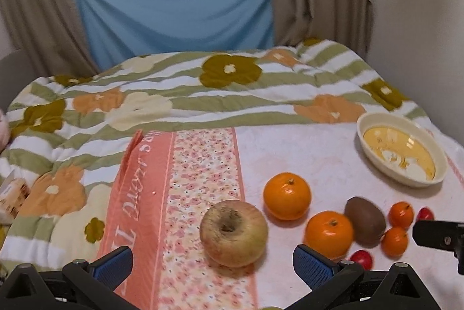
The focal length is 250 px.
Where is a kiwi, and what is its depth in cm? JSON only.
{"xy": [368, 222], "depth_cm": 25.8}
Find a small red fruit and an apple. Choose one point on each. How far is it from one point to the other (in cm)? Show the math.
Small red fruit: at (361, 255), depth ≈ 23.8 cm
Apple: at (233, 226), depth ≈ 24.6 cm
Gap in the image plane ≈ 15.2 cm
Depth gap = 24.6 - 23.8 = 0.8 cm
Distance = √(gap in the image plane² + depth gap²) = √(15.2² + 0.8²) = 15.2 cm
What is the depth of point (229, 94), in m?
0.868
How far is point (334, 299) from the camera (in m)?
0.069
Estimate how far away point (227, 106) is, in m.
0.833
